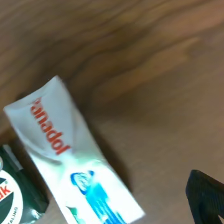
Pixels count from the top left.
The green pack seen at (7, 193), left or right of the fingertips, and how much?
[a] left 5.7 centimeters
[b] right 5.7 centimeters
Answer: a
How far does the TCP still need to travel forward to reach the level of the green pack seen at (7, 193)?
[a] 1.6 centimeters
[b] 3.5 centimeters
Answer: b
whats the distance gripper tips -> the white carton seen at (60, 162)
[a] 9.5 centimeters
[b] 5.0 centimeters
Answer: b
